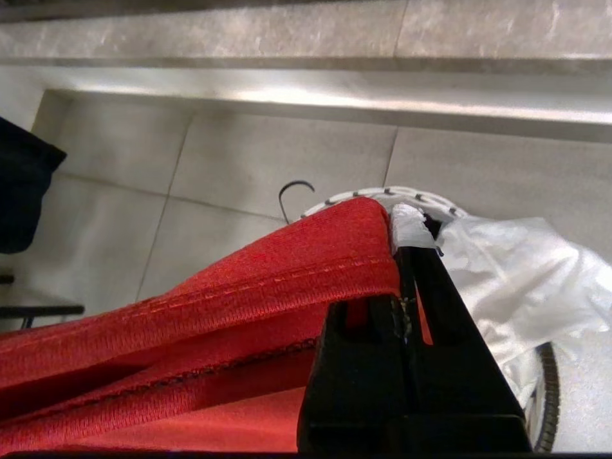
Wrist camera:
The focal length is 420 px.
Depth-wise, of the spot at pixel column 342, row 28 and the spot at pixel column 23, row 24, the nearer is the spot at pixel column 342, row 28.
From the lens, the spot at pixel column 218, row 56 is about 0.76 m away.
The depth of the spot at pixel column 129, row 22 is 0.90 m.
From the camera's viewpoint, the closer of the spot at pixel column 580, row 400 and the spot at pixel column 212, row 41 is the spot at pixel column 580, row 400.
